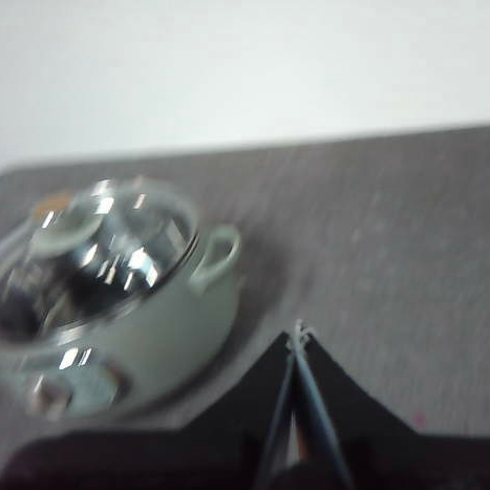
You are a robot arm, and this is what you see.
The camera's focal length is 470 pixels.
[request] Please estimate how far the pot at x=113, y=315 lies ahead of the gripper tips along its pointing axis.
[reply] It's 22.3 centimeters.
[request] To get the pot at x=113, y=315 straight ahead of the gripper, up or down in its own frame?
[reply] Move the gripper down.
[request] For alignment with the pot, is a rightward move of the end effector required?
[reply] no
